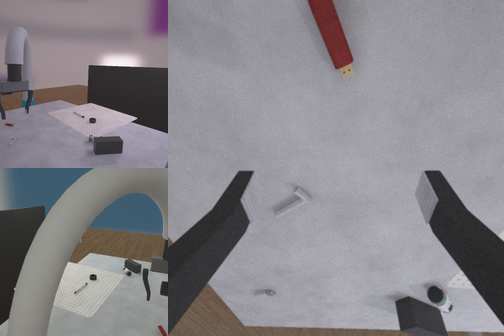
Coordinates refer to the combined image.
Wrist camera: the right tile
1. Q: lateral offset of the hex key @ (295, 204) from the end effector's fingertips.
Left by 44 millimeters.
2. Along the line the hand is pointing, how far ahead of the fingertips does the hex key @ (295, 204) lie?
Approx. 59 millimeters.
3. Fingertips to the block @ (419, 318), what's the distance?
Approx. 370 millimeters.
4. What direction, left or right, puts the gripper in line with the battery @ (440, 299)?
Right.
5. How far must I translate sideways so my jaws align with the plug @ (332, 35)?
Left by 4 millimeters.
6. The plug @ (332, 35): how far in front of the fingers, along the direction the hand points?
Approx. 56 millimeters.
7. Along the approach direction, how far is the battery @ (440, 299) past the fingertips?
Approx. 44 millimeters.
